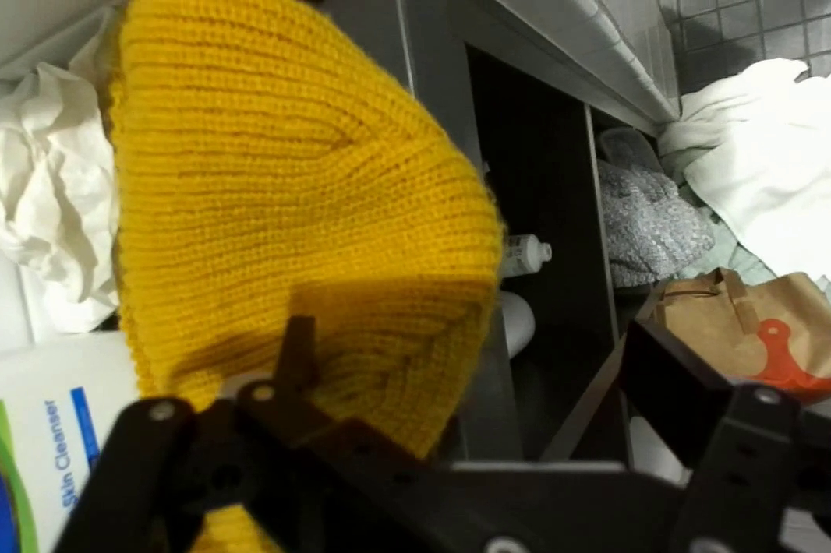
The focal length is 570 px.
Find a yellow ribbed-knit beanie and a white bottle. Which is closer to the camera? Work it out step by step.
Yellow ribbed-knit beanie: pixel (307, 205), depth ≈ 16.7 cm
White bottle: pixel (525, 251), depth ≈ 45.2 cm
Compare the depths: 16.7 < 45.2
Answer: yellow ribbed-knit beanie
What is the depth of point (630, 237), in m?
0.591
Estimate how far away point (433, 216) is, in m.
0.166
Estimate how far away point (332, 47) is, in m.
0.165
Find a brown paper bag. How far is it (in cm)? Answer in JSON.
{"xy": [765, 332], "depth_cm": 70.5}
